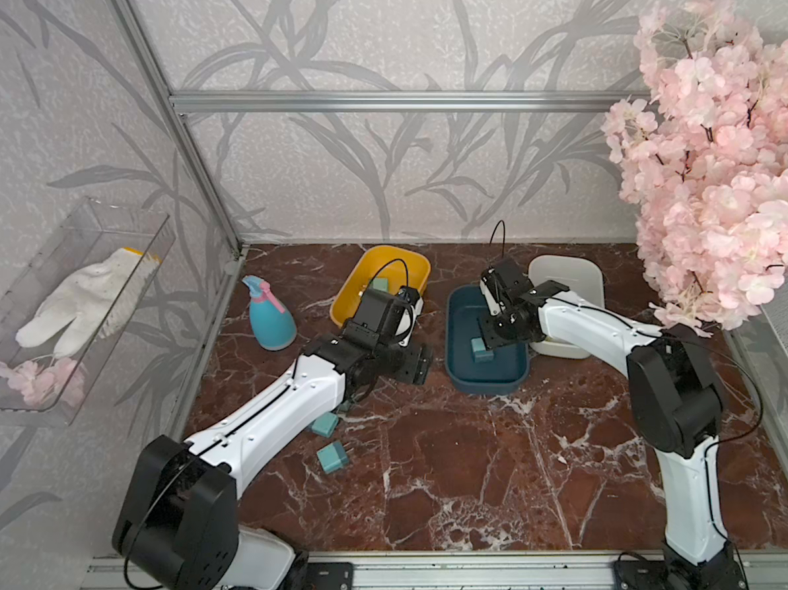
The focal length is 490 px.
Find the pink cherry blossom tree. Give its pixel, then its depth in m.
(731, 184), 0.541 m
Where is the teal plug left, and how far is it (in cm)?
(326, 424), 90.4 cm
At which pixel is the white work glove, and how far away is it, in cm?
(98, 299), 70.1 cm
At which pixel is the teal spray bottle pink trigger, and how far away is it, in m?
(275, 330), 1.006 m
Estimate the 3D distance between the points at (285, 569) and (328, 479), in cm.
22.9
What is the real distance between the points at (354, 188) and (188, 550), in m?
0.863
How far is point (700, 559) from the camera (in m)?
0.632
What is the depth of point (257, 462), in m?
0.481
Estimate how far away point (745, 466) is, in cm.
88.5
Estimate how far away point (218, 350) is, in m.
1.039
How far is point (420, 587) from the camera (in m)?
0.766
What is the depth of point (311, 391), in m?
0.544
